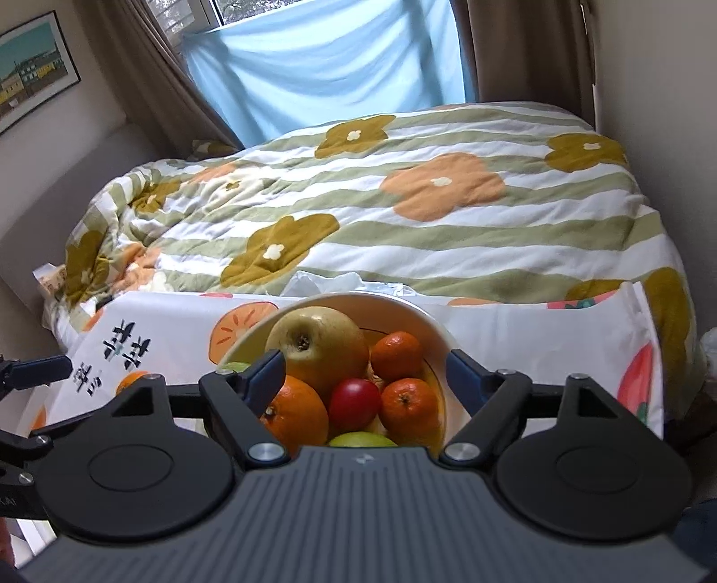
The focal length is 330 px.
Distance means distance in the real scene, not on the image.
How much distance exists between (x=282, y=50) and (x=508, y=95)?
100.5cm

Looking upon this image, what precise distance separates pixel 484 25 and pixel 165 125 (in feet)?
5.350

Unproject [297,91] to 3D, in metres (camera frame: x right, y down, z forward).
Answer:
(-0.309, -0.877, 1.387)

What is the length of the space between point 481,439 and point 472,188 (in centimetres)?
70.5

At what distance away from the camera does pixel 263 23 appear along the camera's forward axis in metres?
1.150

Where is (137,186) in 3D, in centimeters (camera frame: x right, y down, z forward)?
(-93.1, -37.1, 111.2)

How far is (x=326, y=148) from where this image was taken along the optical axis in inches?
42.64

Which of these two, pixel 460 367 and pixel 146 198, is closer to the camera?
pixel 460 367

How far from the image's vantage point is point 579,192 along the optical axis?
22.20 inches

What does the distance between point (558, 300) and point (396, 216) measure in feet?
1.229

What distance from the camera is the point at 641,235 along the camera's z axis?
1.408 ft

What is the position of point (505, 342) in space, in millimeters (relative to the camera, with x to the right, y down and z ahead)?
(109, 50, 236)

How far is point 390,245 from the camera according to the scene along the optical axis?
63.6cm

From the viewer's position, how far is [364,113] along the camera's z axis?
1411 mm

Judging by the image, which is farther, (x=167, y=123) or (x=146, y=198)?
(x=167, y=123)

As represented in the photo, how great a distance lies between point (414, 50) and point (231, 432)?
150.7 centimetres

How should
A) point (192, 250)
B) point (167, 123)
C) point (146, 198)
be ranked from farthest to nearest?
point (167, 123)
point (146, 198)
point (192, 250)

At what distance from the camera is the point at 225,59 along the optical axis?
4.234 feet

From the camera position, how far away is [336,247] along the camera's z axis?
2.176 feet

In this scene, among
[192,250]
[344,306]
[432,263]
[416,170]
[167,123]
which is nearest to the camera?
[344,306]

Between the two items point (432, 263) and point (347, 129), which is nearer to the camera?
point (432, 263)

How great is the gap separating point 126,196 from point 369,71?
3.746 ft

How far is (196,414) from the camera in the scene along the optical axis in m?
0.081
